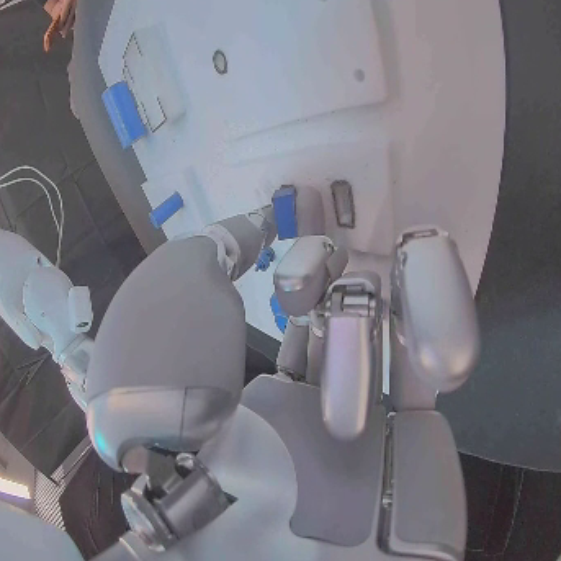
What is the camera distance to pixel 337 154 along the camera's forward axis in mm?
101

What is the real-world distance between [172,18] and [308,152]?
0.429ft

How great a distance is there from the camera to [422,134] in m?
0.077

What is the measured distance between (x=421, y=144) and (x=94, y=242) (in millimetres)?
1261

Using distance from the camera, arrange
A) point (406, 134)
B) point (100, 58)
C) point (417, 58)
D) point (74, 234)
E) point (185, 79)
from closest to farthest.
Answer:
1. point (417, 58)
2. point (406, 134)
3. point (185, 79)
4. point (100, 58)
5. point (74, 234)

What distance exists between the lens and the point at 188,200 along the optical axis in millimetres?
214

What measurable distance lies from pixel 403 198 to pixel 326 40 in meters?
0.071

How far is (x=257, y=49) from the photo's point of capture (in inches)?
3.45

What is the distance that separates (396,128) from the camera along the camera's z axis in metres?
0.083

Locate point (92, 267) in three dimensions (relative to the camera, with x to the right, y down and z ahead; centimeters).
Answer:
(-95.5, -3.2, 87.8)

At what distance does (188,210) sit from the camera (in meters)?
0.225

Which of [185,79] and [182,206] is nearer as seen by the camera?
[185,79]

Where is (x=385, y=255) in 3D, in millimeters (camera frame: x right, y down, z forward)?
(65, -11, 128)

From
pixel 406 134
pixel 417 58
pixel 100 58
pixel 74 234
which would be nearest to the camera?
pixel 417 58

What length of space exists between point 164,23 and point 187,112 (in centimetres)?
6.3

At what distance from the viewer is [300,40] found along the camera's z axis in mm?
75

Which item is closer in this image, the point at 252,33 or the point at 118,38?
the point at 252,33

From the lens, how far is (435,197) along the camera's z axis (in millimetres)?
89

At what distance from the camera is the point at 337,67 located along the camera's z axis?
0.075m

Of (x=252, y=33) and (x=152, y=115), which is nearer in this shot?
(x=252, y=33)

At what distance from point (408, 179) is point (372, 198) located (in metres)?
0.020

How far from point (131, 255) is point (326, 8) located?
1.332 metres

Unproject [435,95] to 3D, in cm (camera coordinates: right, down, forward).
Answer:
(6.5, -5.8, 6.5)
